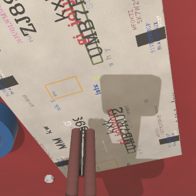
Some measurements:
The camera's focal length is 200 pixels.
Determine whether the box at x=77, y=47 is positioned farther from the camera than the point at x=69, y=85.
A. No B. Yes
A
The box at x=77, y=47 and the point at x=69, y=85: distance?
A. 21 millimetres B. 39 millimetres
B
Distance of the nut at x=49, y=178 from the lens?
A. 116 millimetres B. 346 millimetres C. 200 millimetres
B
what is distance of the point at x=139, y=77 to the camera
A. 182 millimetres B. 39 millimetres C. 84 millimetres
A
